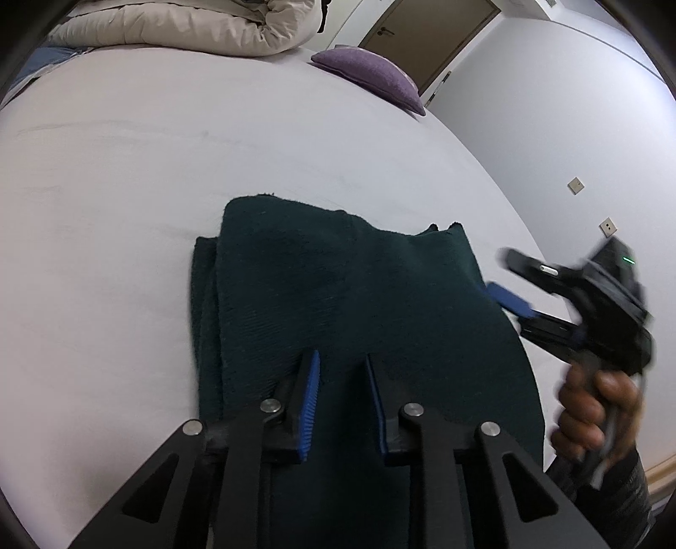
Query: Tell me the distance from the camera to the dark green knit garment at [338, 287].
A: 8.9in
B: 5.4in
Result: B
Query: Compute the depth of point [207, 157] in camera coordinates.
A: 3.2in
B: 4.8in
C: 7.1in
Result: C
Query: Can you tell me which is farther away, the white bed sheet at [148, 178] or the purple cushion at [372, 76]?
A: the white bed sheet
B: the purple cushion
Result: B
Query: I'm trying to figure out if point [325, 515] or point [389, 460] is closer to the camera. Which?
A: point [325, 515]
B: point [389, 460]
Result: B
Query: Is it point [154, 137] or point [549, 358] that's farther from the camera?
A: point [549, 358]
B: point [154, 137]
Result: A
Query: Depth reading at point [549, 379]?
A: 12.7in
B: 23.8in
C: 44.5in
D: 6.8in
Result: A
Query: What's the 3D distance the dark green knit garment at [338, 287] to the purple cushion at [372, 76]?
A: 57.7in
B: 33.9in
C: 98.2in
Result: B
